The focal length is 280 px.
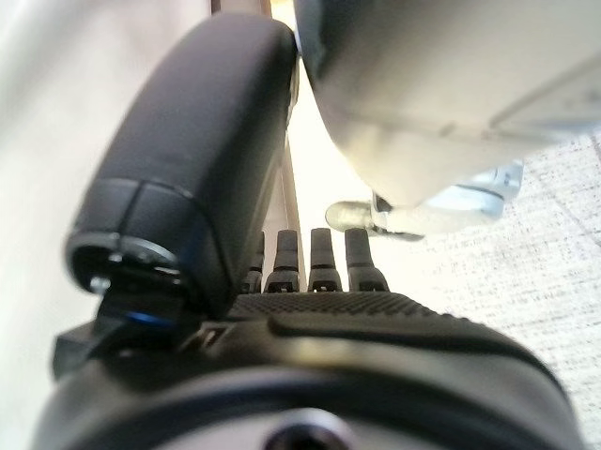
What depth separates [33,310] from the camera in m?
0.250

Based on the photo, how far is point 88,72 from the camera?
306 millimetres

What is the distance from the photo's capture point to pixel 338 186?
2.501 ft

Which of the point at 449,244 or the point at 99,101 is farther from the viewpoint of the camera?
the point at 449,244

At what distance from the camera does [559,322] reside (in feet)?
1.634

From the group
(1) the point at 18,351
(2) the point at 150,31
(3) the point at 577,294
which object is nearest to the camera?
(1) the point at 18,351

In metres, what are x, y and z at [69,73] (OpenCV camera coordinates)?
(-0.219, -0.158, 0.298)

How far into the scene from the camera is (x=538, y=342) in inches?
19.89

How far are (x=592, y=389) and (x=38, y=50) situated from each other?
3.070 feet

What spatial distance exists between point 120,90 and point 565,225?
2.408ft

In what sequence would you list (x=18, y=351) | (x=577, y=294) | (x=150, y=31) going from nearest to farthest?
1. (x=18, y=351)
2. (x=150, y=31)
3. (x=577, y=294)

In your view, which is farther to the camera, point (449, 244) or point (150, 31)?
point (449, 244)

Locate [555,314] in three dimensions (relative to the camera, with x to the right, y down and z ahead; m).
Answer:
(0.496, 0.162, 0.500)

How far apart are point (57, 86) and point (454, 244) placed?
658 mm

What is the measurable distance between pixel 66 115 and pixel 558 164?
760 millimetres

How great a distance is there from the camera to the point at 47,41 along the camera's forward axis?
0.959 ft

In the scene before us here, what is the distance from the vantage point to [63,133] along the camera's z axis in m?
0.286

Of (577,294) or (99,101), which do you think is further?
(577,294)

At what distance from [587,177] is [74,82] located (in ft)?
2.612

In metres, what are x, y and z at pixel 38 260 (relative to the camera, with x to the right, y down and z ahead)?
(-0.218, 0.033, 0.259)

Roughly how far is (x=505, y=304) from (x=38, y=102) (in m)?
0.756

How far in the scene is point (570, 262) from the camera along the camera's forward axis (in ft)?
1.637

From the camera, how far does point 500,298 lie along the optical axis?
0.528m
